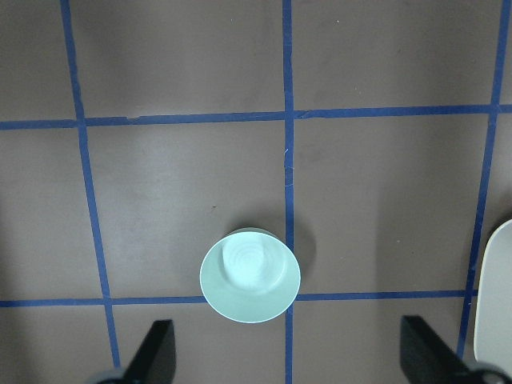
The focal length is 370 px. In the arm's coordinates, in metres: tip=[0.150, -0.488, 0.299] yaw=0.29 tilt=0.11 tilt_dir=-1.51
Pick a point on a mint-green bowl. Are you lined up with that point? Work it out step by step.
Mint-green bowl: pixel (250, 276)
Spot straight below the gripper: (274, 189)
Gap right in the image: about -0.033 m
Gap up in the image: about -0.115 m
Image right, in the arm's axes = (cos(yaw), sin(yaw)) = (cos(0.29), sin(0.29)) = (0.958, 0.286)
Image up, in the arm's axes = (-sin(yaw), cos(yaw)) = (-0.286, 0.958)
Move = gap right * image right + gap up * image up = -0.033 * (0.958, 0.286) + (-0.115) * (-0.286, 0.958) = (0.001, -0.120) m
New position = tip + move = (0.150, -0.488) + (0.001, -0.120) = (0.151, -0.608) m
Length of the move = sqrt(0.001^2 + (-0.120)^2) = 0.120 m
Lined up (within 0.02 m)? 0.120 >= 0.02, so no
